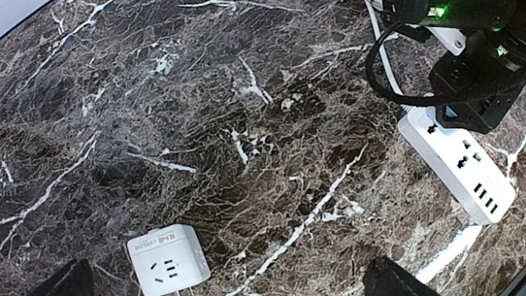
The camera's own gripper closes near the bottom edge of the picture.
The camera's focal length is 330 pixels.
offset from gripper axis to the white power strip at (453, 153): right 228 millimetres, down 71 millimetres
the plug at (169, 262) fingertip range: 195 millimetres
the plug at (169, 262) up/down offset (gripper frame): down 143 millimetres
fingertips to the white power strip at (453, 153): 296 millimetres
